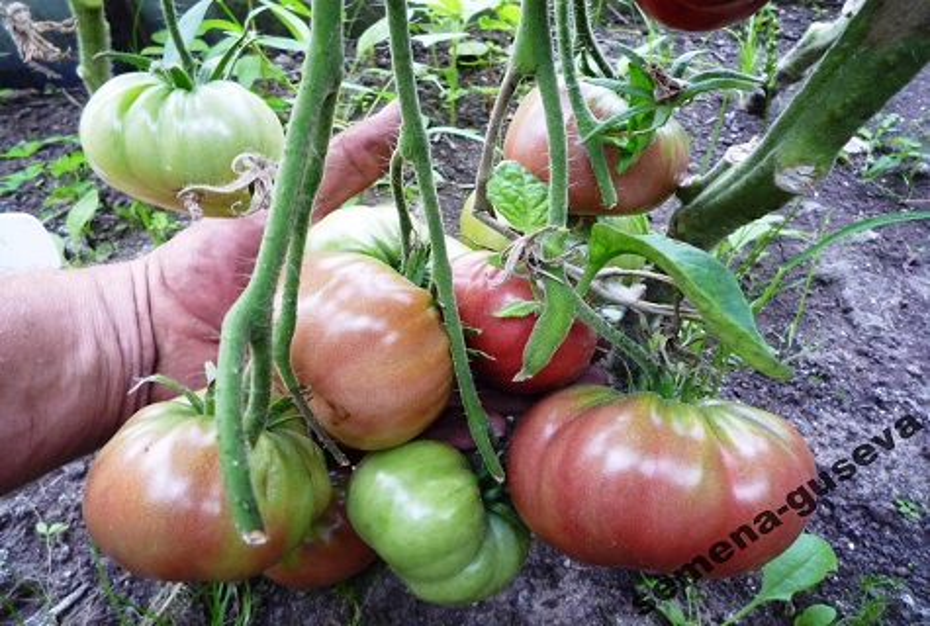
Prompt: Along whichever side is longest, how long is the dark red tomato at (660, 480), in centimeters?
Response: I'd guess 11.5 centimeters.

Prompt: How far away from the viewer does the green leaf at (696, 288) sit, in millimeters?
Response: About 373 millimeters from the camera.

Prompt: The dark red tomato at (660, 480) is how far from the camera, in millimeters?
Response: The camera is 448 millimeters from the dark red tomato at (660, 480).

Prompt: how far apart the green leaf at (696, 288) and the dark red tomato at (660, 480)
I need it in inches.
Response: About 4.0 inches, straight-line.

